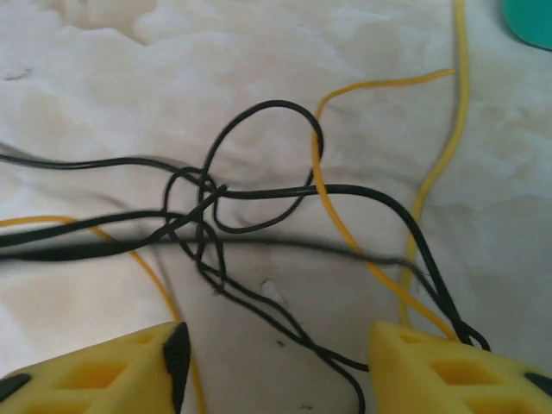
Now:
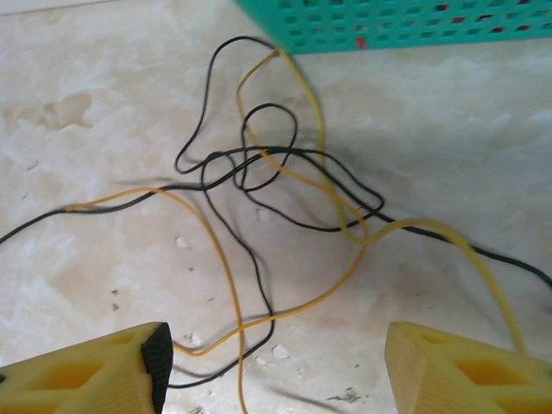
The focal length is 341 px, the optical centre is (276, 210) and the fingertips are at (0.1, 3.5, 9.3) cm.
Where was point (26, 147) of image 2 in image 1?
[14, 41]
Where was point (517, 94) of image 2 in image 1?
out of view
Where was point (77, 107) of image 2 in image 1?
[129, 6]
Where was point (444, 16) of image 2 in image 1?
out of view
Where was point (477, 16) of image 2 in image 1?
out of view
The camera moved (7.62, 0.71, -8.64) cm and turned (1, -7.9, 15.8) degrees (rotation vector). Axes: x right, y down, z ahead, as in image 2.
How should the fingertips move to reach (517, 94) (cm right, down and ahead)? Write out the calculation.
Same point in image 1: out of view, so can't triangulate
Depth ≈ 17.3 cm
Right of the camera ≈ 12.5 cm
Down from the camera ≈ -6.0 cm
From the fingertips = (right, down, depth) - fingertips = (12.5, -6.0, 17.3) - (0.1, 3.5, 9.3) = (12.4, -9.5, 8.0) cm
If I closed now, would that point be between the fingertips? no
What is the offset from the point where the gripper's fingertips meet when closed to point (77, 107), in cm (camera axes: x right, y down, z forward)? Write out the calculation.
Same point in image 1: (129, 6)
Lens distortion: small
Corrected for the turn = (129, 6) rotated by (-1, 7.9, -15.8) degrees = (138, 63)
Disparity in x = 138 - 77 = 61 px
Pixels from centre = 138 - 276 = -138 px
Depth = (focal length × move right - pixels from centre × move ahead) / disparity = (341 × 7.62 - (-138) × (-8.64)) / 61 = (2598.42 - 1192.32) / 61 = 1406.1 / 61 = 23.1 cm
Right of the camera ≈ -13.7 cm
Down from the camera ≈ -7.1 cm
From the fingertips = (right, down, depth) - fingertips = (-13.7, -7.1, 23.1) - (0.1, 3.5, 9.3) = (-13.8, -10.6, 13.8) cm
If I closed now, would that point be between the fingertips? no
